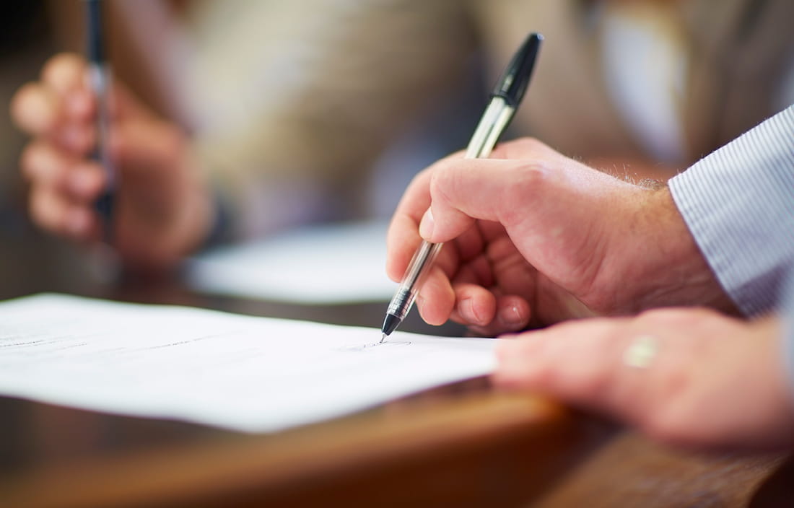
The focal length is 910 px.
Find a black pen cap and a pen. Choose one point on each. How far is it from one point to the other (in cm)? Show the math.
Black pen cap: at (518, 71), depth ≈ 37.3 cm
Pen: at (476, 150), depth ≈ 36.9 cm
Offset in the image plane ≈ 3.7 cm
Depth offset = 37.3 - 36.9 = 0.4 cm
Distance = √(offset in the image plane² + depth offset²) = √(3.7² + 0.4²) = 3.7 cm
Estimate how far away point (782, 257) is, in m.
0.319
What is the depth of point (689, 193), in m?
0.333
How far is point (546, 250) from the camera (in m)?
0.335
